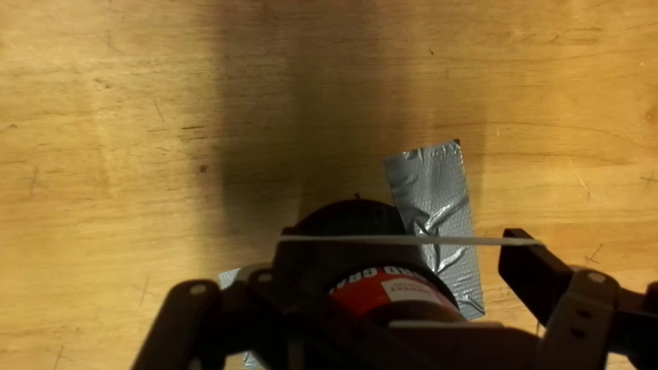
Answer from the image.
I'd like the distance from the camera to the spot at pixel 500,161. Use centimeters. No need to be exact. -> 24 centimetres.
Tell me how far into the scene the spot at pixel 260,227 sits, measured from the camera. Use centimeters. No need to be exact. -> 23 centimetres.
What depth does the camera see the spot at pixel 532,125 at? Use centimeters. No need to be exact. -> 24 centimetres.
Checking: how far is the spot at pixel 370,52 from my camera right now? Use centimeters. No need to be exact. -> 22 centimetres.
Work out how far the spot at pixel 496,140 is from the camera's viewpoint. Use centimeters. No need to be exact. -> 24 centimetres.
